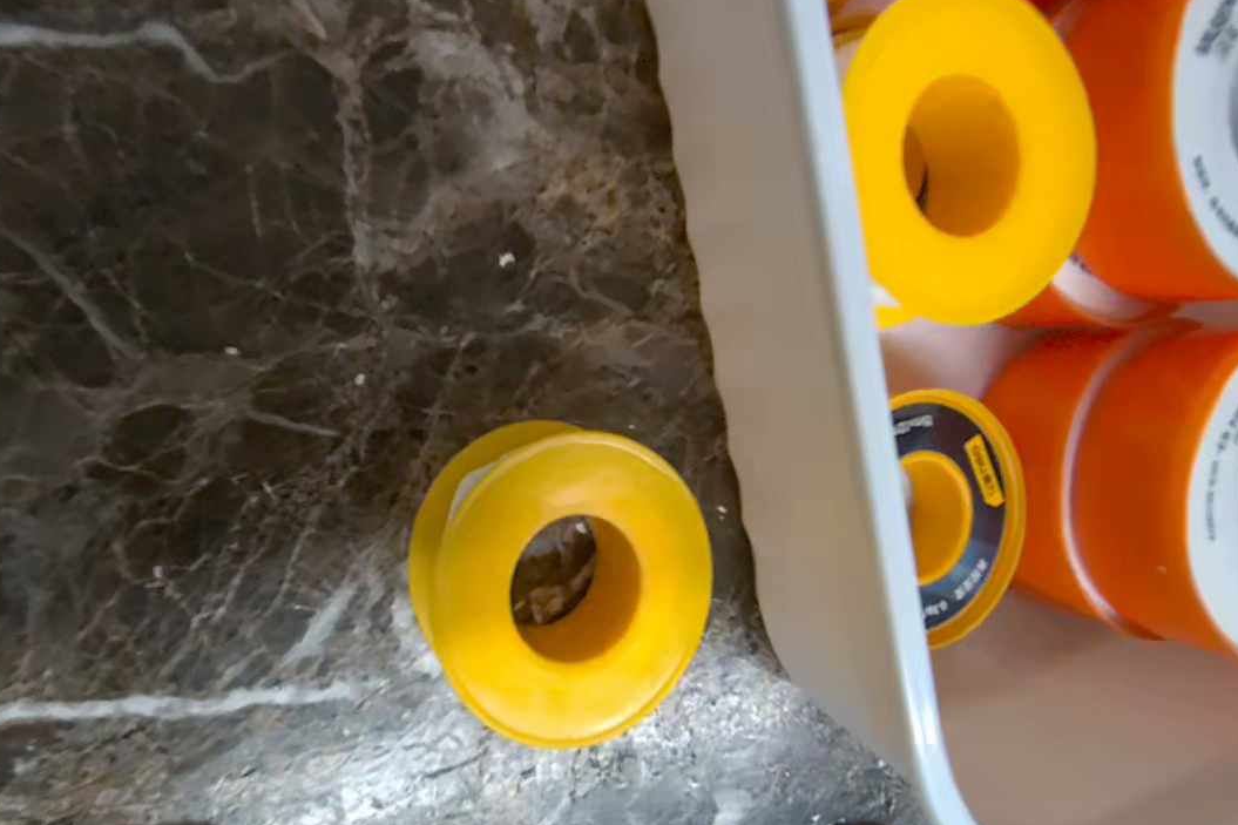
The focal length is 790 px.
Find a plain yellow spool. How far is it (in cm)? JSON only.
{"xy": [563, 682], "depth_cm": 15.0}
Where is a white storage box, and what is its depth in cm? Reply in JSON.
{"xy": [1110, 764], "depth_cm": 16.9}
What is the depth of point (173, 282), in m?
0.15
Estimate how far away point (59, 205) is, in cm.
14.5
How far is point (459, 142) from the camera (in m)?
0.16
